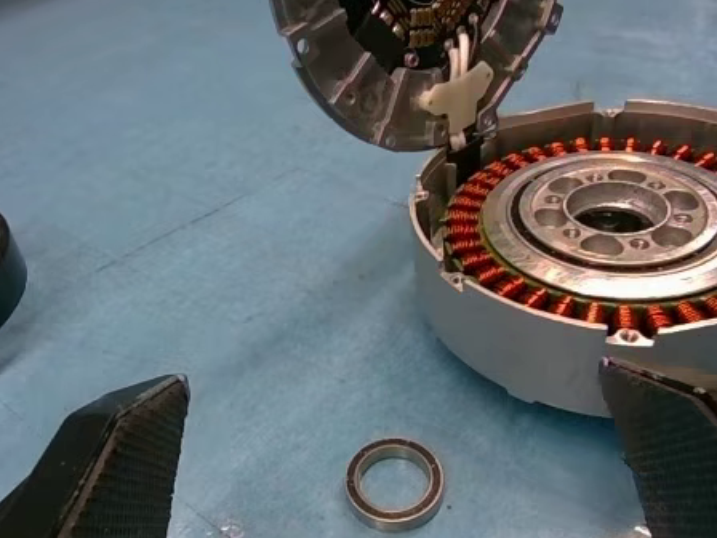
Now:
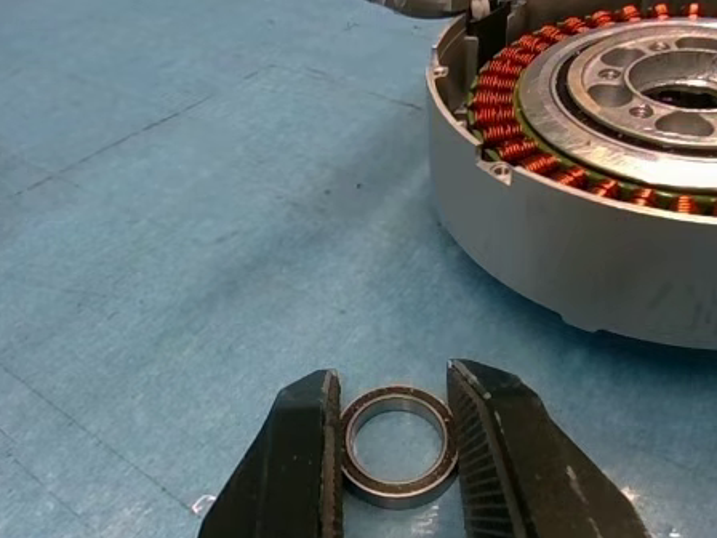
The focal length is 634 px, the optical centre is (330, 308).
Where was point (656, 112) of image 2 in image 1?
[583, 234]
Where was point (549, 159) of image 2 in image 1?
[499, 269]
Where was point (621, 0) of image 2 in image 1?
[575, 133]
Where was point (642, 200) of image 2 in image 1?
[563, 305]
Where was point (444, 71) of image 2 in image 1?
[424, 195]
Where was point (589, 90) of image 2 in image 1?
[535, 213]
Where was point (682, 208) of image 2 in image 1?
[592, 312]
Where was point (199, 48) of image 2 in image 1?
[236, 152]
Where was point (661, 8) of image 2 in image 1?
[605, 141]
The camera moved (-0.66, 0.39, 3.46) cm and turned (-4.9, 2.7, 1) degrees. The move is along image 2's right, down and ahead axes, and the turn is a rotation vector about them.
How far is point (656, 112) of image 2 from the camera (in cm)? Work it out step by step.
In image 1: (583, 234)
Lens distortion: small
Without the rotation = (583, 234) rotated by (4.9, -2.7, -1) degrees = (550, 176)
Disparity in x = 550 − 656 = -106 px
Pixels from centre = 550 − 330 = 220 px
Depth = (focal length × move right − pixels from centre × move ahead) / disparity = (634 × (-0.66) − 220 × 3.46) / (-106) = (-418.44 − 761.2) / (-106) = -1179.64 / (-106) = 11.1 cm
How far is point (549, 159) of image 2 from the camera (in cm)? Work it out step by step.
In image 1: (499, 269)
Lens distortion: small
Without the rotation = (499, 269) rotated by (4.9, -2.7, -1) degrees = (468, 212)
Disparity in x = 468 − 549 = -81 px
Pixels from centre = 468 − 330 = 138 px
Depth = (focal length × move right − pixels from centre × move ahead) / disparity = (634 × (-0.66) − 138 × 3.46) / (-81) = (-418.44 − 477.48) / (-81) = -895.92 / (-81) = 11.1 cm
